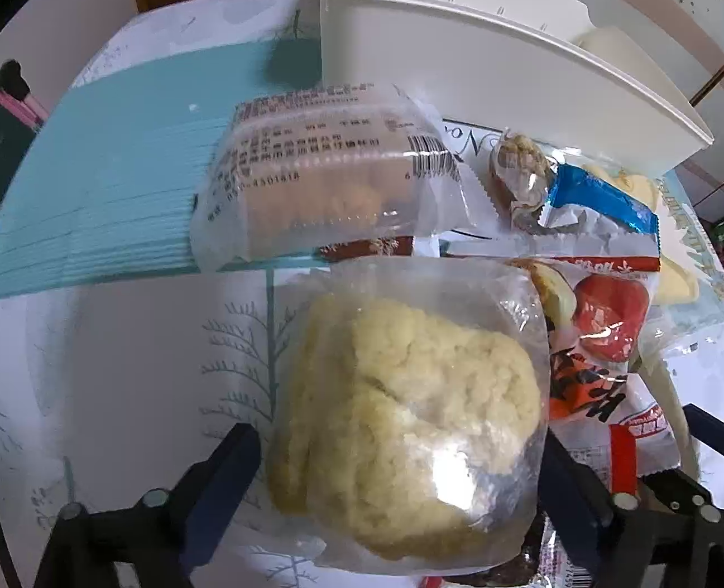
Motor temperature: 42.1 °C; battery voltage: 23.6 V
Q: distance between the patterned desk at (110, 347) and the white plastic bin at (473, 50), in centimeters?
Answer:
23.1
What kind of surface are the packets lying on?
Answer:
They are on a table with a white and teal covering printed with thin branch patterns.
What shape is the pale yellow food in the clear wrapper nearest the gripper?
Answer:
Roughly square with rounded corners
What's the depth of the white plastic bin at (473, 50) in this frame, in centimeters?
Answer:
14.2
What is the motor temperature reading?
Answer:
The motor temperature is 42.1 °C.
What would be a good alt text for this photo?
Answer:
A robot gripper reaches around a wrapped pale yellow snack on a table with other packaged foods and a white container.
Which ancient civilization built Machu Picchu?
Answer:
Machu Picchu was built by the Inca in the 15th century.
